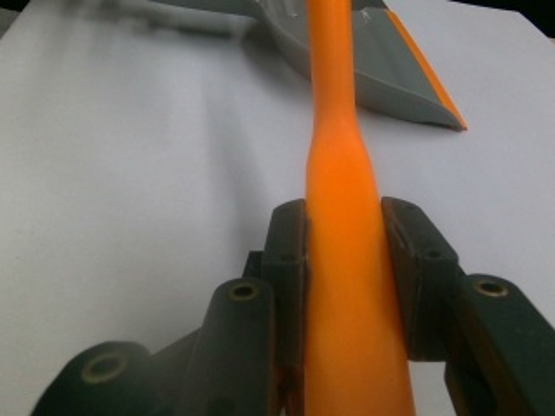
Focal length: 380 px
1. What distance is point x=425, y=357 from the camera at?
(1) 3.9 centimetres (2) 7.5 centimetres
(2)
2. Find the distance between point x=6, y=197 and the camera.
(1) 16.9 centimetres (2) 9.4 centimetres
(1)
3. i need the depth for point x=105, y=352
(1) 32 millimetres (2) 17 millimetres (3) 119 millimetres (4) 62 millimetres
(4)
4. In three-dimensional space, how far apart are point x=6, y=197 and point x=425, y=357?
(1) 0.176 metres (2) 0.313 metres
(1)
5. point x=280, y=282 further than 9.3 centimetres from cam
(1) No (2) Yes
(1)
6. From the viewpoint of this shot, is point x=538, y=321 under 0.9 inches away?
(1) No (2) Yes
(1)
